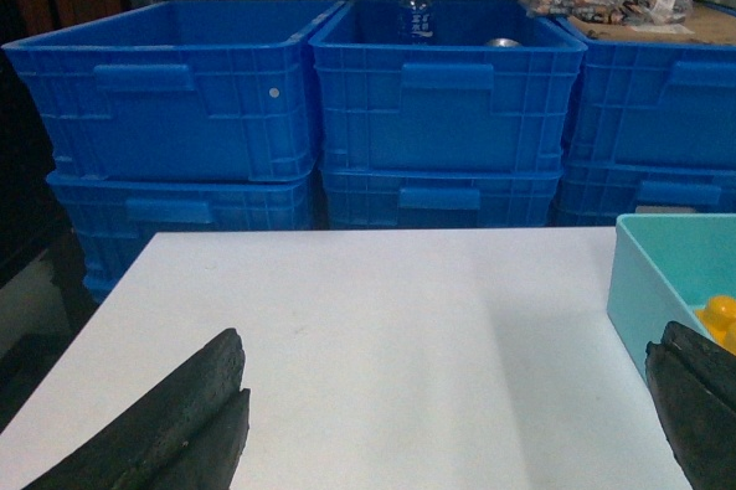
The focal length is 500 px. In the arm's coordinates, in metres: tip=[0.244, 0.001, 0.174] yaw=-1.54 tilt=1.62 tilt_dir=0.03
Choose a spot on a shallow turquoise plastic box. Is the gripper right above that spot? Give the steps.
Shallow turquoise plastic box: at (677, 259)
Going straight down, the gripper lands: below the image
Error right in the image ≈ 0.241 m
Error up in the image ≈ 0.314 m
Image right, in the arm's axes = (cos(yaw), sin(yaw)) = (cos(-1.54), sin(-1.54)) = (0.031, -1.000)
Image up, in the arm's axes = (-sin(yaw), cos(yaw)) = (1.000, 0.031)
Move = error right * image right + error up * image up = 0.241 * (0.031, -1.000) + 0.314 * (1.000, 0.031) = (0.321, -0.231) m
New position = tip + move = (0.244, 0.001) + (0.321, -0.231) = (0.565, -0.230) m
Length of the move = sqrt(0.321^2 + (-0.231)^2) = 0.395 m
Lined up (within 0.02 m)? 0.395 >= 0.02, so no
